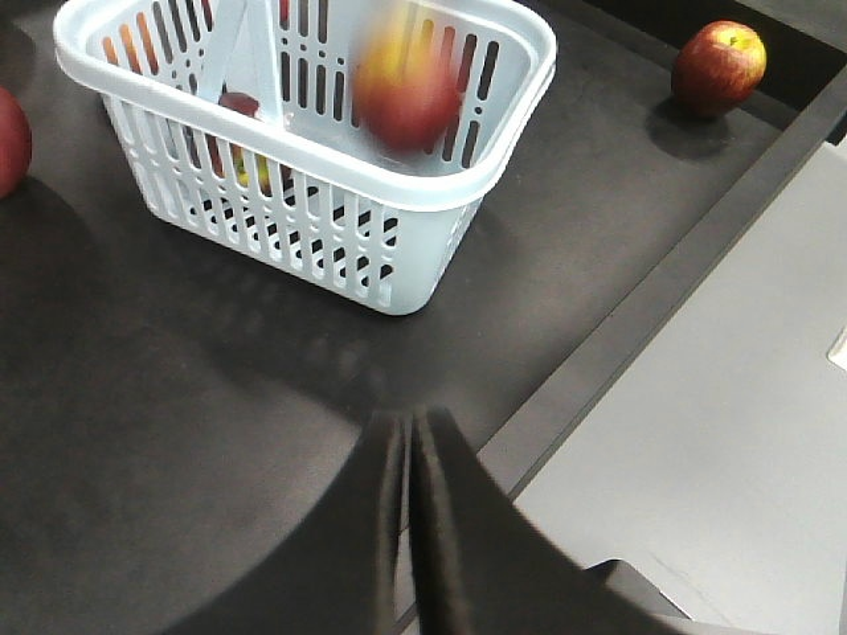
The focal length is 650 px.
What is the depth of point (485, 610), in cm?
6.1
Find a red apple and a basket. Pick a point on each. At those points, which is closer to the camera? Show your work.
Red apple: pixel (719, 69), depth ≈ 57.8 cm
Basket: pixel (269, 211), depth ≈ 41.2 cm
Depths: 41.2 < 57.8
Closer to the camera: basket
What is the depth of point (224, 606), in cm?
6.2
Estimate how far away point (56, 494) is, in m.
0.365
